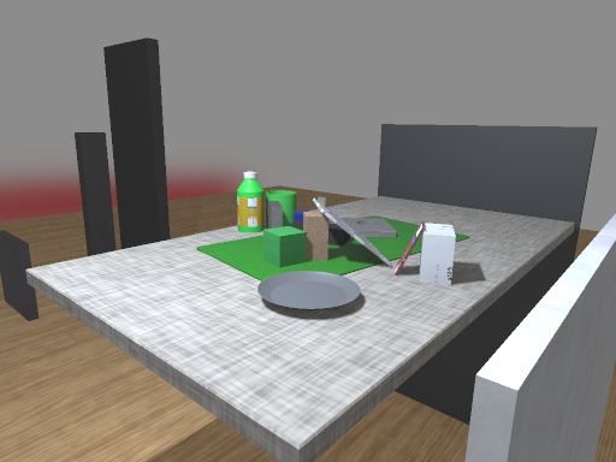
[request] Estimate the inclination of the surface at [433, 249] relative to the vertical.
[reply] 0 deg.
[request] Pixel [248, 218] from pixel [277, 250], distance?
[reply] 260 mm.
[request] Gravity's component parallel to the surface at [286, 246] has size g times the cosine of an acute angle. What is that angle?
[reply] 0 deg.
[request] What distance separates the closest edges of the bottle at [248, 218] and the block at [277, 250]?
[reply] 196 mm.
